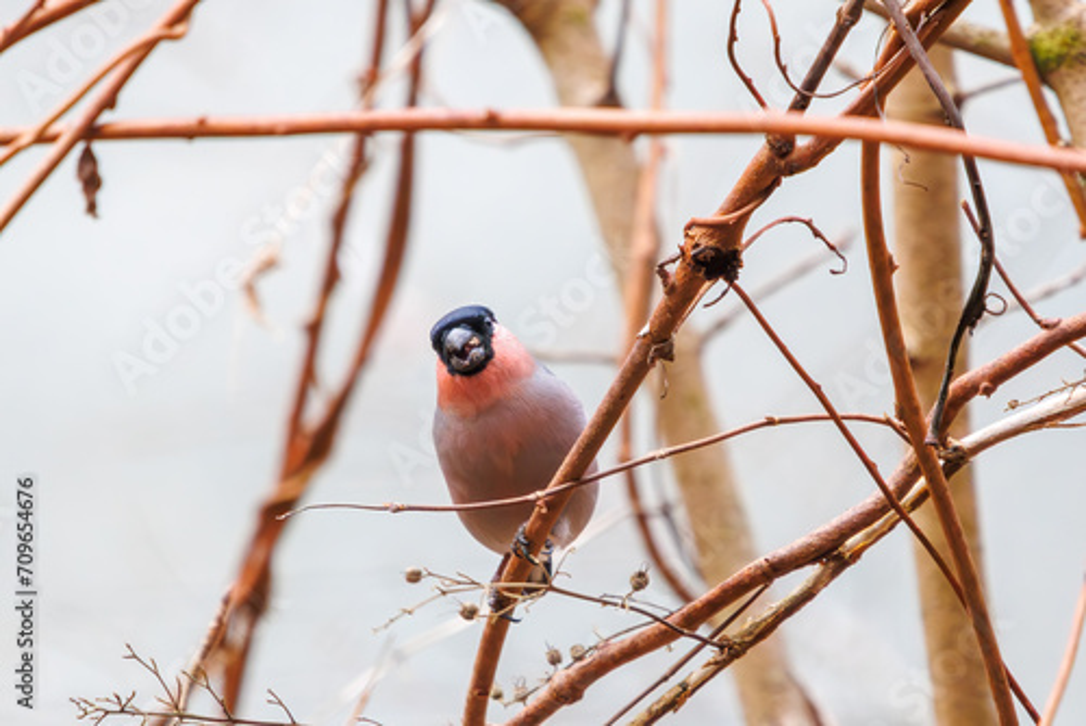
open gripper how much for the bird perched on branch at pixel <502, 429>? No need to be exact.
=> About 7 cm.
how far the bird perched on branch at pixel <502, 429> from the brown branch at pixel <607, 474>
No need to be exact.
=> About 25 cm.
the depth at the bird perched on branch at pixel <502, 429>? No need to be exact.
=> About 90 cm.
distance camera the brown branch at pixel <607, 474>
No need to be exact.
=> About 66 cm.
